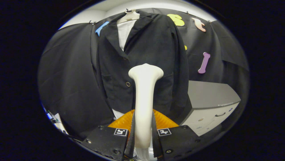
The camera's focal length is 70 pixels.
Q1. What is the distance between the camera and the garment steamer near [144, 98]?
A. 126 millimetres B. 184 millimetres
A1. A

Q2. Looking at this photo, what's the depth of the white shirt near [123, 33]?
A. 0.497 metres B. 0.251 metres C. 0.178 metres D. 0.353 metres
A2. B

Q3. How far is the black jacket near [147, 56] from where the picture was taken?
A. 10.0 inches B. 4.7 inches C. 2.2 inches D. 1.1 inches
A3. A

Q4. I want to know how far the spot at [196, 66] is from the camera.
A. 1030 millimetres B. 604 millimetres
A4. B

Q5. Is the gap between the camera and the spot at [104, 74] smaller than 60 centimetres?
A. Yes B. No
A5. A

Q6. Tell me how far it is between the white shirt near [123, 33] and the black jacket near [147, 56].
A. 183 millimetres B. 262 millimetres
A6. A

